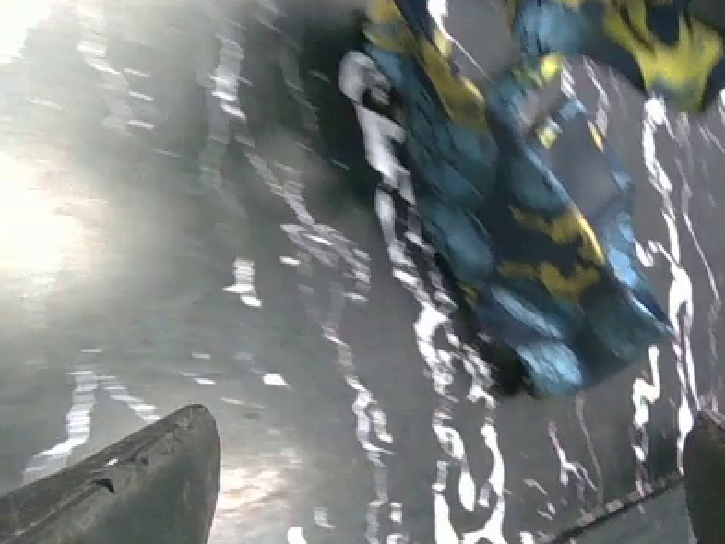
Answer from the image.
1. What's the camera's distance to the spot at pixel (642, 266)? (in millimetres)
I'd estimate 409 millimetres.
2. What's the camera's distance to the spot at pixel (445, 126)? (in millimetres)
I'd estimate 286 millimetres.
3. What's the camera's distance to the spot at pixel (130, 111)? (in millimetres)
I'd estimate 267 millimetres.
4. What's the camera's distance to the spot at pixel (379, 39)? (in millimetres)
I'd estimate 295 millimetres.
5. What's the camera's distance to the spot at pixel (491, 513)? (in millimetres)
I'd estimate 329 millimetres.
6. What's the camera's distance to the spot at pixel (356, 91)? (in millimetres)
I'd estimate 318 millimetres.
